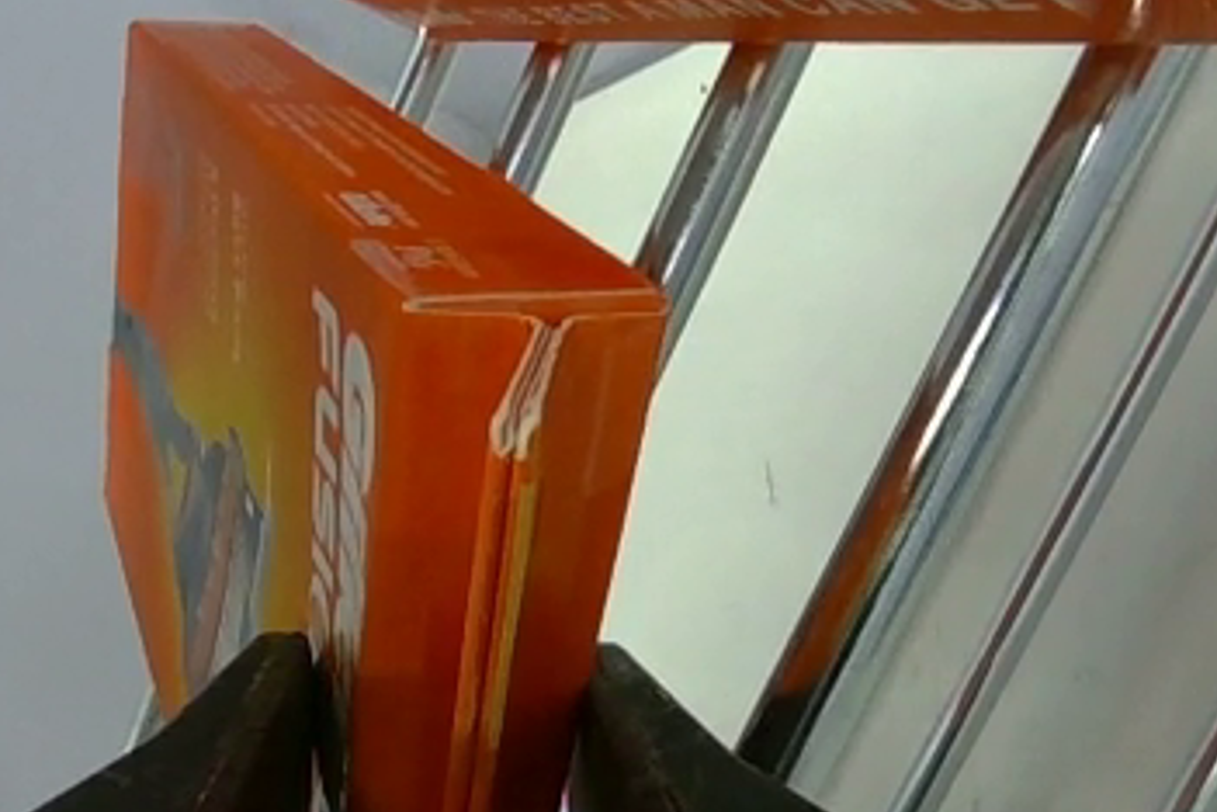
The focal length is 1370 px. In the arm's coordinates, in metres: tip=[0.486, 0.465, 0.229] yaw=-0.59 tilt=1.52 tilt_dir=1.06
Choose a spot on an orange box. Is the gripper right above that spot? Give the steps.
Orange box: at (386, 369)
Spot straight below the gripper: (416, 649)
Gap right in the picture: about 0.037 m, after correcting for the viewing angle (in raw pixels, the point is left of the landing spot)
Gap up in the picture: about 0.002 m
Picture right, in the arm's axes = (cos(yaw), sin(yaw)) = (cos(-0.59), sin(-0.59)) = (0.831, -0.556)
Picture up, in the arm's axes = (-sin(yaw), cos(yaw)) = (0.556, 0.831)
Move = gap right * picture right + gap up * picture up = 0.037 * (0.831, -0.556) + 0.002 * (0.556, 0.831) = (0.032, -0.019) m
Goal = tip + move = (0.486, 0.465) + (0.032, -0.019) = (0.518, 0.446) m
Distance to move = sqrt(0.032^2 + (-0.019)^2) = 0.037 m
Lined up (within 0.02 m)? 0.037 >= 0.02, so no
